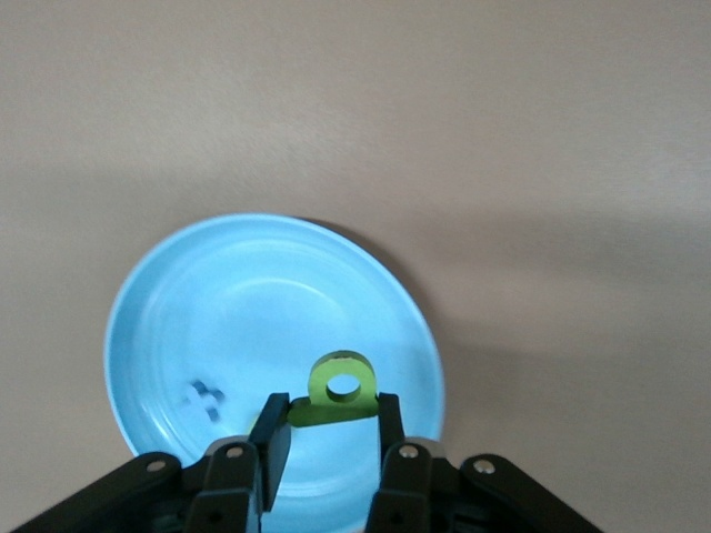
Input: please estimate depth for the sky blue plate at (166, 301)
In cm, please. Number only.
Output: 26
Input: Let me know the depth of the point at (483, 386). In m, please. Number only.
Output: 0.25
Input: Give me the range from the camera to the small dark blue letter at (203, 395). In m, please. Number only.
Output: 0.27
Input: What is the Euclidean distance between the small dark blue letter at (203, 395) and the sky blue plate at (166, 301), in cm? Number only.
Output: 6
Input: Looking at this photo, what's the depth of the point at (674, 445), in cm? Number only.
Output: 24
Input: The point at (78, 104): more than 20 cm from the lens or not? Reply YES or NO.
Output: YES.
